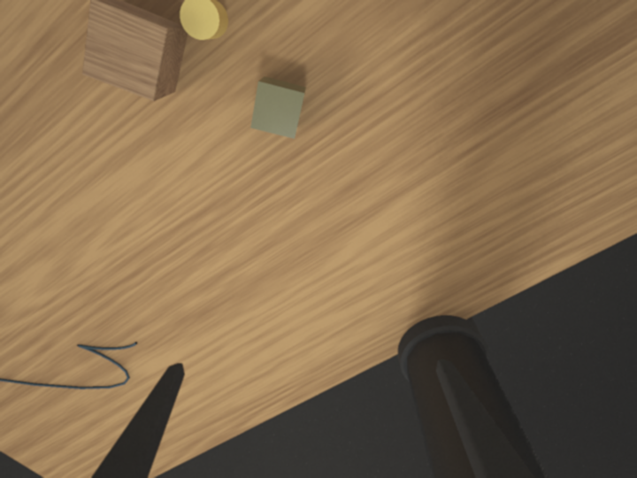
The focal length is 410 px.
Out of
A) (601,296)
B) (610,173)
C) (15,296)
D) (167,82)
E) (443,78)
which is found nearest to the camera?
(167,82)

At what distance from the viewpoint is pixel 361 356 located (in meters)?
0.441

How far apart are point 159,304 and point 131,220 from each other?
0.094 meters

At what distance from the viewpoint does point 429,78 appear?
12.30 inches

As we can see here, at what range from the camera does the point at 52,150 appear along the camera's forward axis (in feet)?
1.112

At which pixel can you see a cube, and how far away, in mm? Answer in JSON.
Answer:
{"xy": [133, 49], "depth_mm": 261}

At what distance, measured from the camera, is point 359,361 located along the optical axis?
445 mm

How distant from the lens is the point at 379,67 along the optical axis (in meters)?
0.309

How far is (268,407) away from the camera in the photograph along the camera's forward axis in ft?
1.569

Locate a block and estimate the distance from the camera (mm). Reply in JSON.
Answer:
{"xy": [277, 107], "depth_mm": 291}

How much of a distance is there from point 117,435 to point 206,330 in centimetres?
21.1

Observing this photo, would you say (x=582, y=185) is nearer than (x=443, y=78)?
No

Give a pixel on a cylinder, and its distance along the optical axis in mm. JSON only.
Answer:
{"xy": [203, 19], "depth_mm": 269}

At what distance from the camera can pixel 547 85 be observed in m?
0.314

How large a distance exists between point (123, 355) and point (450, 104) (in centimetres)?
41.0

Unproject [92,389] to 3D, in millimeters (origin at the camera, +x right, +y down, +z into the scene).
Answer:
(-258, 172, 466)

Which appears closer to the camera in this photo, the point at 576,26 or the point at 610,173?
the point at 576,26

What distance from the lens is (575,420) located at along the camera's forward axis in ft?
5.966

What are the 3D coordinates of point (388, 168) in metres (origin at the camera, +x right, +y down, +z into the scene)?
(0.060, -0.060, 0.345)

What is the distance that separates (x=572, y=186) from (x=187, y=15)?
0.333 m
